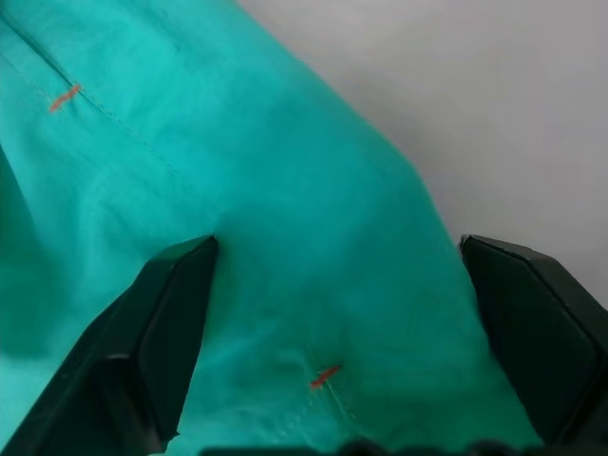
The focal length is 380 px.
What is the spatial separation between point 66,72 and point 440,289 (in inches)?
4.46

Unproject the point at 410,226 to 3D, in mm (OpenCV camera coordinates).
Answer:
(25, 0, 86)

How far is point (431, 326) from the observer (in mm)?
85

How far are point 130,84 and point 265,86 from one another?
3.8cm

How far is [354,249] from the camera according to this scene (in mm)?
87

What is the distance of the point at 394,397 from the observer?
87 mm

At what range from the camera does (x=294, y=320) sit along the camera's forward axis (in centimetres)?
9.2

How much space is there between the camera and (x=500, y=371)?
8.3 cm

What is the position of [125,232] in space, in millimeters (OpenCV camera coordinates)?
(-47, 1, 100)

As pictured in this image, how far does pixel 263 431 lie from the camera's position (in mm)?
96

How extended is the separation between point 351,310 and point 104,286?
6.6cm

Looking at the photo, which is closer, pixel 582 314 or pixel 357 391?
pixel 582 314

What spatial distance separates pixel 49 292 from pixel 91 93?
0.181 feet

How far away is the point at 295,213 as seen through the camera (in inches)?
3.55

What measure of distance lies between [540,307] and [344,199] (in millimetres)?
45

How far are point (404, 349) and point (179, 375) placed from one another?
0.05 metres

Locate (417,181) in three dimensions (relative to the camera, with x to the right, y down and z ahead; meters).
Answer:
(0.028, -0.011, 0.091)

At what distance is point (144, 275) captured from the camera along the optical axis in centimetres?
7.4

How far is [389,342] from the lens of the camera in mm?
87

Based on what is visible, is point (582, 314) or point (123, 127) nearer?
point (582, 314)
